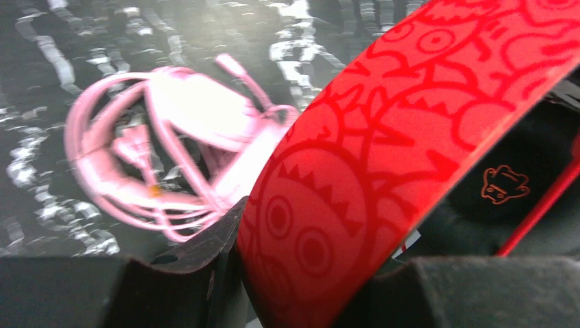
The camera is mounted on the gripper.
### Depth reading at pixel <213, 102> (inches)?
10.0

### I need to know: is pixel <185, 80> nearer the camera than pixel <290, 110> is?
yes

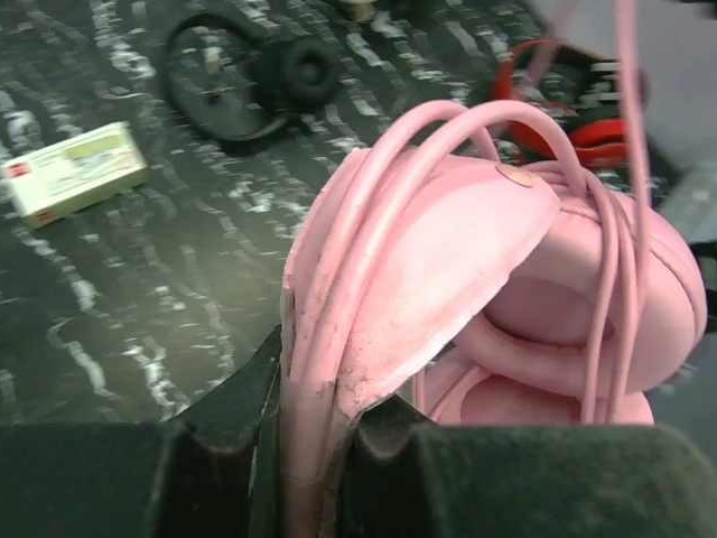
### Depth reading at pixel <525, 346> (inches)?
7.6

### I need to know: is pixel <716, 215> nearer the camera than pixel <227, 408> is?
no

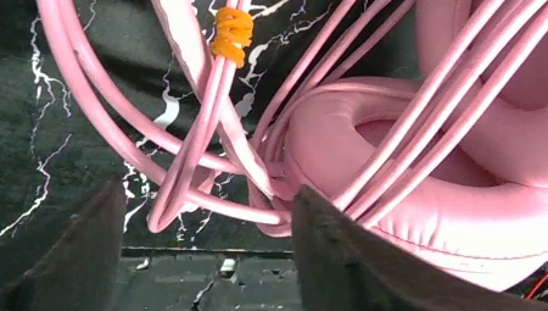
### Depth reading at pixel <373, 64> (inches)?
9.5

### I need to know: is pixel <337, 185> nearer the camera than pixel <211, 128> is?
no

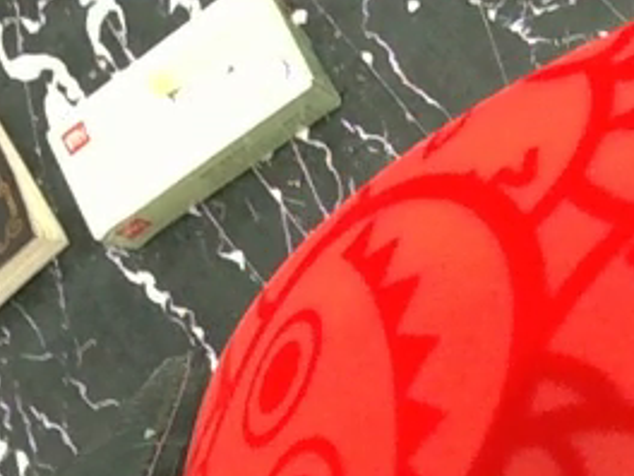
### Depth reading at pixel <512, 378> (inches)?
2.4

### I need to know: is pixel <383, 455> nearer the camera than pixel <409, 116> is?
yes

